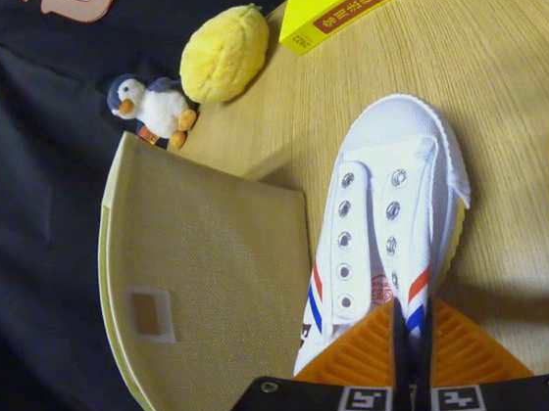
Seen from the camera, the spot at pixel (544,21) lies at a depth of 14 cm.
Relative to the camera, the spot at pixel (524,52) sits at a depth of 15 cm.
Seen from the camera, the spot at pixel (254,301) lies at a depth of 23 cm.
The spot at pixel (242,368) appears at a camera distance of 20 cm.
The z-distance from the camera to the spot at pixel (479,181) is 17 cm.
